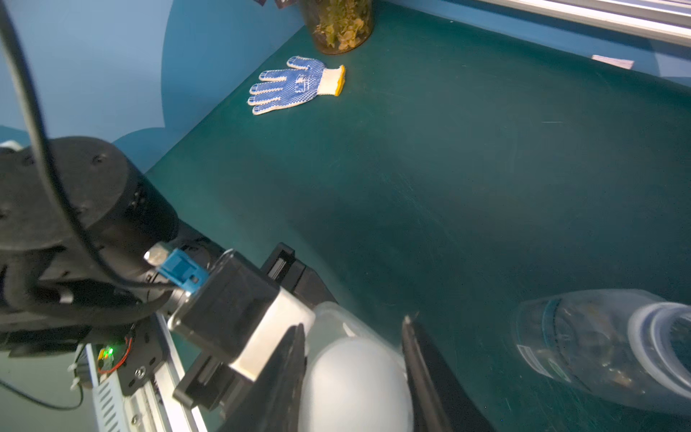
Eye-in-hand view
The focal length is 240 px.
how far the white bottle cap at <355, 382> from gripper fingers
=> 20 mm, roughly.
